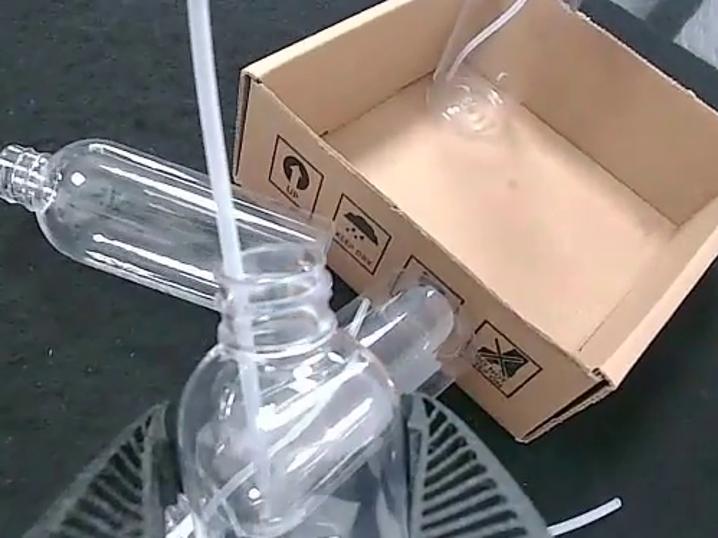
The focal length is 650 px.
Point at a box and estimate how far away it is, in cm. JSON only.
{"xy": [567, 245], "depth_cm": 29.0}
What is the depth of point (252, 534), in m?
0.116
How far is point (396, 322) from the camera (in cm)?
20.4
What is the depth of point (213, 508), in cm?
11.6
